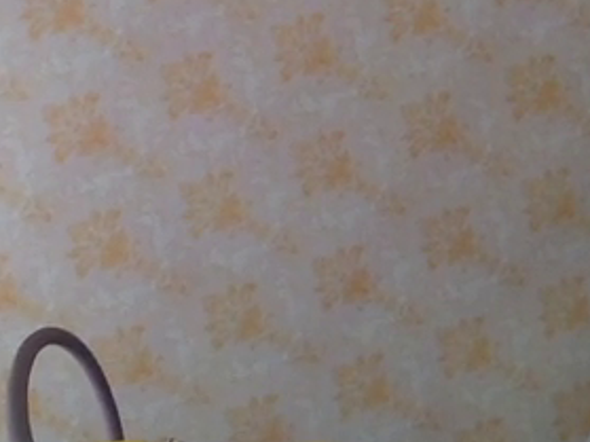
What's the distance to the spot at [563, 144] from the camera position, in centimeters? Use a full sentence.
From the viewpoint of this photo, the spot at [563, 144] is 71.1 centimeters away.

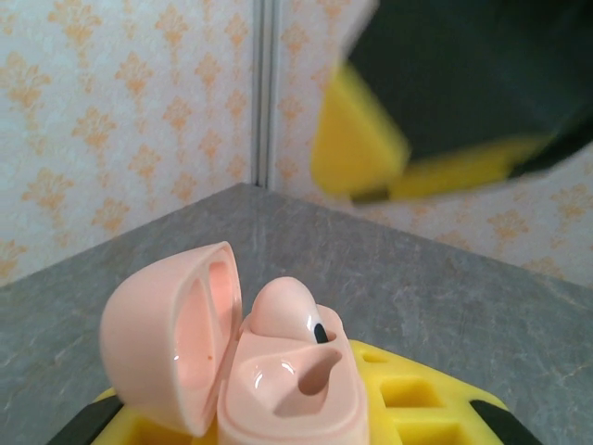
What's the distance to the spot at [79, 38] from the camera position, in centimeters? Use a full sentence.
From the viewpoint of this photo, the spot at [79, 38] is 42.1 centimeters away.

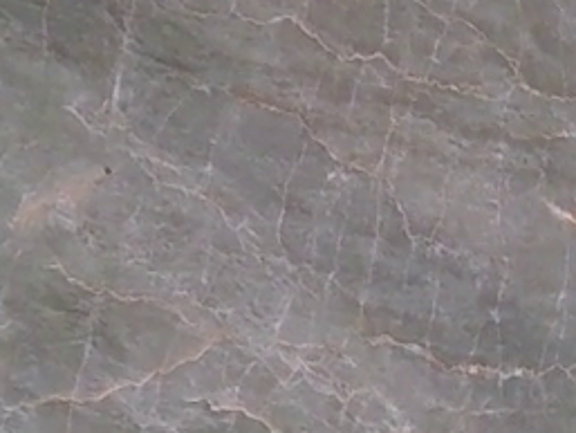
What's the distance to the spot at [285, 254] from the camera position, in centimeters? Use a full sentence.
From the viewpoint of this photo, the spot at [285, 254] is 22.8 centimeters away.

